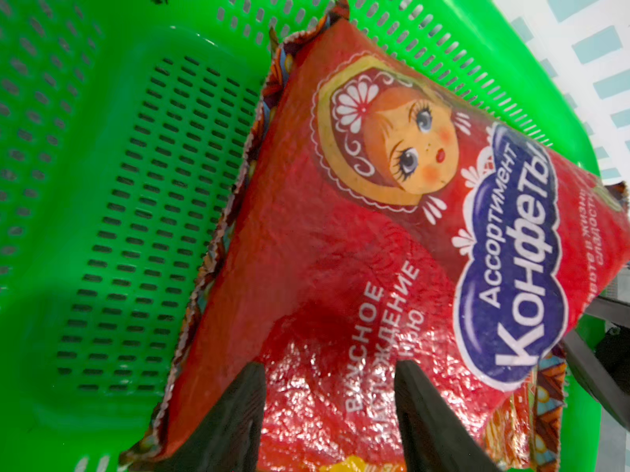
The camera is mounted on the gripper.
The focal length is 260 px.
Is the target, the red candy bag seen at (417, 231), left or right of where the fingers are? right
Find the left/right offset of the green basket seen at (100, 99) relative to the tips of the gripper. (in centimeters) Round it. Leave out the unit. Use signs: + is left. +11
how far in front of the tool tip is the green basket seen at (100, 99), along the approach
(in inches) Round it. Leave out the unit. 3
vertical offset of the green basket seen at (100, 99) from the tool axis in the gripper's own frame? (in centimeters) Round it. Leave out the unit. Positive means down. -8
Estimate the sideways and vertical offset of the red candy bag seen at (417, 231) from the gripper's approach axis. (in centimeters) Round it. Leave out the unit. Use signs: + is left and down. [-4, -4]
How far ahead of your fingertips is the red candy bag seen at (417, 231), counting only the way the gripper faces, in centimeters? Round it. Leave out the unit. 4
